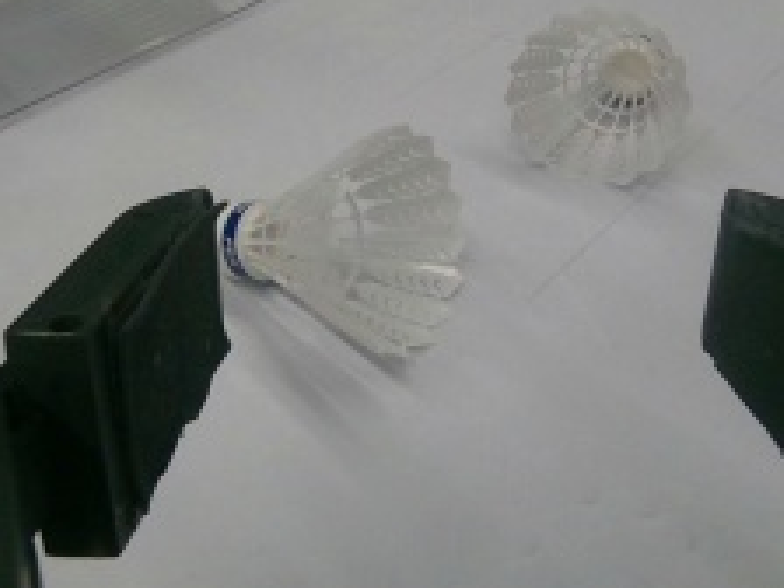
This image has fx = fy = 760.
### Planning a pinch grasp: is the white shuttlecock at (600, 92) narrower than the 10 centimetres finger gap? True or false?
True

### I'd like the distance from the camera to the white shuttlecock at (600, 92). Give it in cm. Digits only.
26.4

